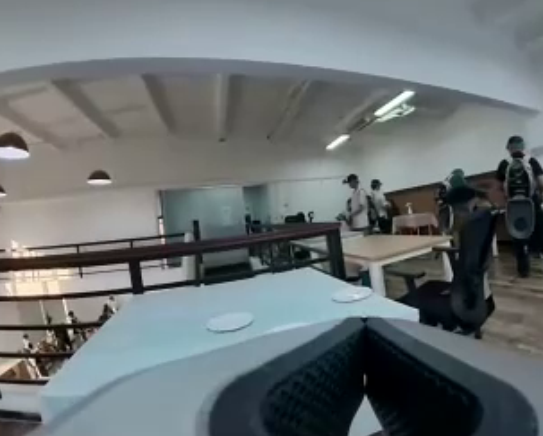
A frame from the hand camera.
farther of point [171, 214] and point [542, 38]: Point [171, 214].
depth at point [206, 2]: 1.7 m.
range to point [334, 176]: 5.9 m.
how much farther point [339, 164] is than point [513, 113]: 3.0 m.
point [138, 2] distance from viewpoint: 1.6 m.
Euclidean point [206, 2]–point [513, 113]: 4.4 m.
